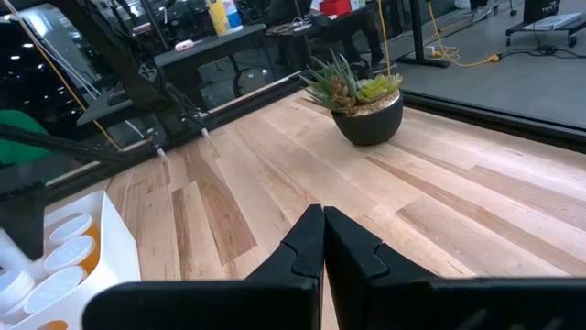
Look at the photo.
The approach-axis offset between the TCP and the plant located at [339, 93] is 12 inches.
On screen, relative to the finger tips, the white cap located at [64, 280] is lower.
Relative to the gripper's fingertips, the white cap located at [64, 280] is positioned 8 inches to the left, 5 inches down and 4 inches forward.
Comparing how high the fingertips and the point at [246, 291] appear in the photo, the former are higher.
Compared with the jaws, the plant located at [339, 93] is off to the right.
